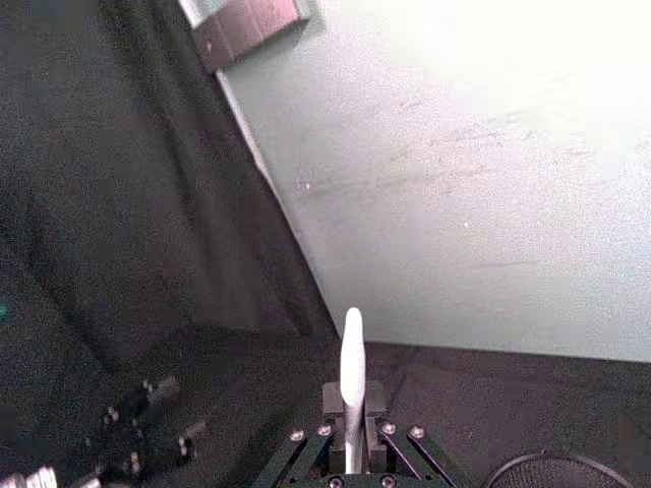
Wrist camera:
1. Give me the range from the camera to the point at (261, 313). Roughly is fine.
Estimated at 101 centimetres.
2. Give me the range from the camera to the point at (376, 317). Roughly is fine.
Estimated at 99 centimetres.
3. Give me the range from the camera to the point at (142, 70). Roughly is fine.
Estimated at 80 centimetres.
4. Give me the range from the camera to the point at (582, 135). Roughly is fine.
Estimated at 59 centimetres.
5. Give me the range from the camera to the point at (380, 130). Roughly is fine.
Estimated at 75 centimetres.
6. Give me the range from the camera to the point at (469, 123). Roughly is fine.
Estimated at 66 centimetres.
